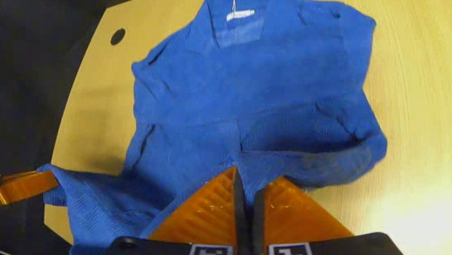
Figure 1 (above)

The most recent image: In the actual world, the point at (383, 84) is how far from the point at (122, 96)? 49.5 cm
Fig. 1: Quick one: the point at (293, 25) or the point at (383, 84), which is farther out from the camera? the point at (293, 25)
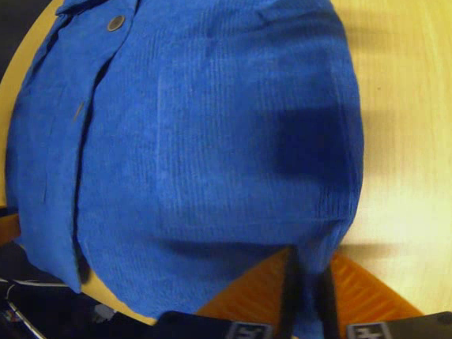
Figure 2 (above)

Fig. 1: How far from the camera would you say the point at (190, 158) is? 39.4 cm
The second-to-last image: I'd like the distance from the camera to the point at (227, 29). 46.4 cm
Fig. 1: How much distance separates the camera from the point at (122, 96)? 54.1 cm
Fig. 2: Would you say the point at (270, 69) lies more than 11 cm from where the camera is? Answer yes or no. yes
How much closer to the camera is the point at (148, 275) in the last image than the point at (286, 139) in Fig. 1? 18.8 cm
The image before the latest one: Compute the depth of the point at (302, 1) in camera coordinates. 39.5 cm
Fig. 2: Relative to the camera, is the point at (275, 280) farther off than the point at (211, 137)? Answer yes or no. no
